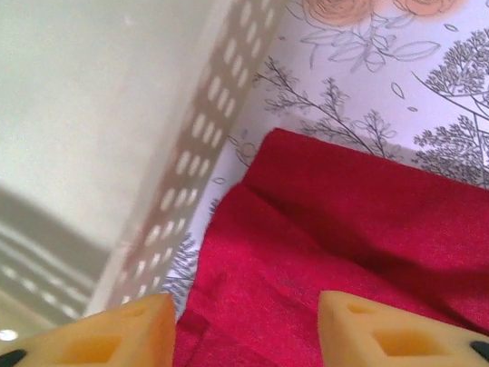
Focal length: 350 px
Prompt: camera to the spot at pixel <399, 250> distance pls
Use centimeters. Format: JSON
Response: {"estimate_cm": 15.3}

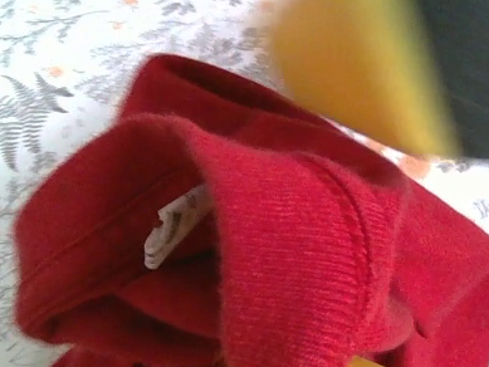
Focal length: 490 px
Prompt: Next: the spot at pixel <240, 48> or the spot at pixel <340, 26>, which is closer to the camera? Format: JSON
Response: {"estimate": "spot at pixel <340, 26>"}

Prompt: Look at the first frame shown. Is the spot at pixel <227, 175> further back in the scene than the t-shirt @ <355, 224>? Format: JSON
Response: {"estimate": true}

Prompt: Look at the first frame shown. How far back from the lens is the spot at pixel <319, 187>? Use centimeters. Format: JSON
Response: {"estimate_cm": 16.4}

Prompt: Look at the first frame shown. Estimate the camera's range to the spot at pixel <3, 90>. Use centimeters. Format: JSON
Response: {"estimate_cm": 21.6}

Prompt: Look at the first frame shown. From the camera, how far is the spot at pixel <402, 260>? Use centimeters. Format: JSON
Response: {"estimate_cm": 15.3}

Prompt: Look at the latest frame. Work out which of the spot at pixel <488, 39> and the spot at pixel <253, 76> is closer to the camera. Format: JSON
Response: {"estimate": "spot at pixel <488, 39>"}

